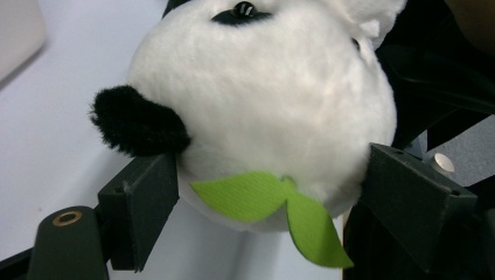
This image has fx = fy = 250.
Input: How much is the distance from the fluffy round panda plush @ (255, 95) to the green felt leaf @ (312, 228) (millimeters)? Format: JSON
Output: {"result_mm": 52}
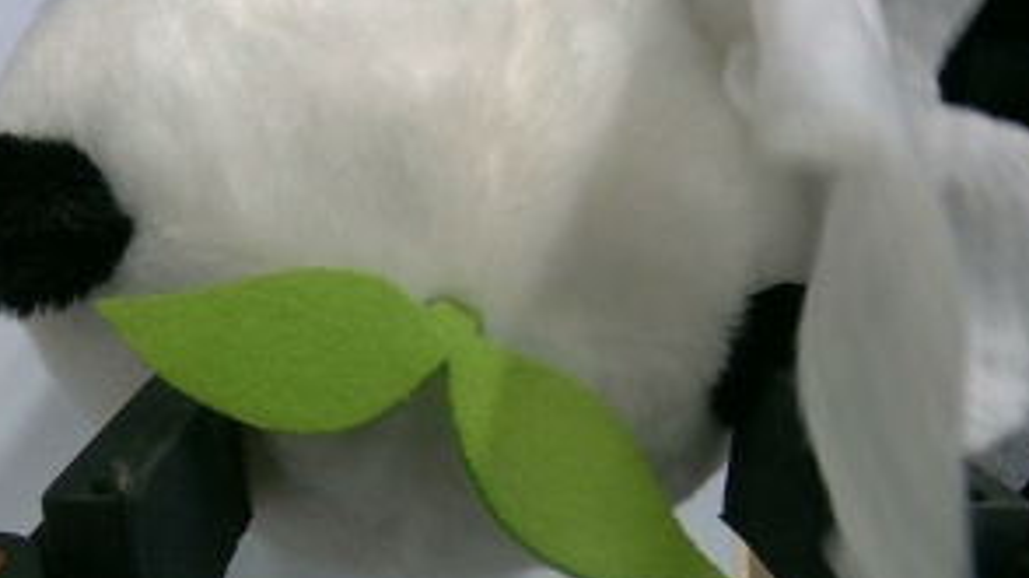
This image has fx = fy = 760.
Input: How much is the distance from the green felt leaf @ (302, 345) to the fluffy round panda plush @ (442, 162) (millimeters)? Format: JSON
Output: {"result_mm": 30}
